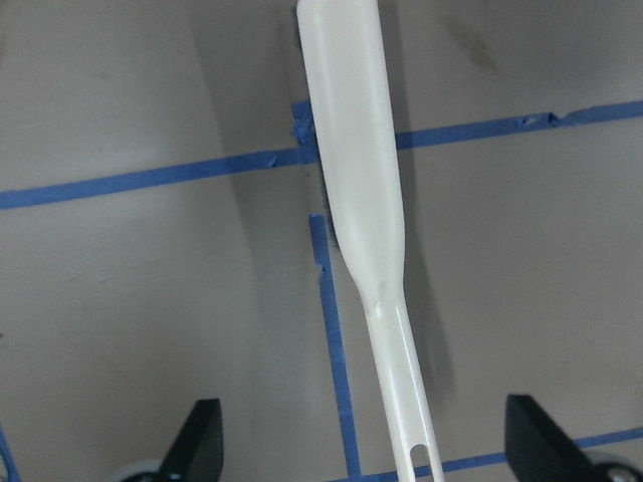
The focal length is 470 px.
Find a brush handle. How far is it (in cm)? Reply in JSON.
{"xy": [340, 30], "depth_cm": 21.6}
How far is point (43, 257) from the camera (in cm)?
28.7
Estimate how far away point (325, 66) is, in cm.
22.1
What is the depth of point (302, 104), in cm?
27.5
